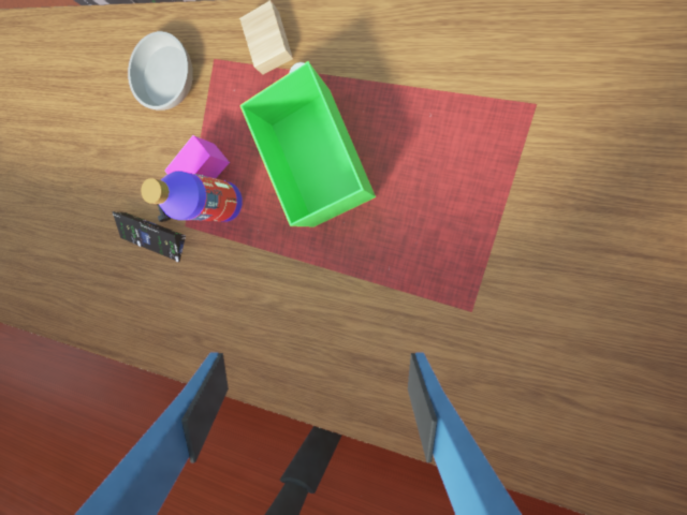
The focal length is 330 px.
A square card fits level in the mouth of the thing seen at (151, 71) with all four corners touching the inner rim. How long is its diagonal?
11.0 centimeters
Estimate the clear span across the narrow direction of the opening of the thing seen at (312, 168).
10.0 centimeters
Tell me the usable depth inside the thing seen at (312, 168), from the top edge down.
8.1 centimeters
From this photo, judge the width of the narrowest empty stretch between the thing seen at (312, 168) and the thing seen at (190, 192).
9.3 centimeters
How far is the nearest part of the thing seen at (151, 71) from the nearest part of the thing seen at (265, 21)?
10.3 centimeters
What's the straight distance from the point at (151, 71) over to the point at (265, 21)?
22.8 centimeters
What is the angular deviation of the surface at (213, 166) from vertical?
0°
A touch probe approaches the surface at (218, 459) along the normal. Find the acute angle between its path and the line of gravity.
90°
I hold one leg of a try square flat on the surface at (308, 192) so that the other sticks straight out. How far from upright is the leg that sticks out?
1°
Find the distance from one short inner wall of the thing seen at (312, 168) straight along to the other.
16.7 centimeters
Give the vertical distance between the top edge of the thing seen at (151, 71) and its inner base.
2.0 centimeters
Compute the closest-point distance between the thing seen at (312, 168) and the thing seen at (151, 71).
15.0 centimeters
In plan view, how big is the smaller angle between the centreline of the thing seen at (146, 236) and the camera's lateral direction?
18°
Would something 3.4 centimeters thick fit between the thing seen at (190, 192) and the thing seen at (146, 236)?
yes
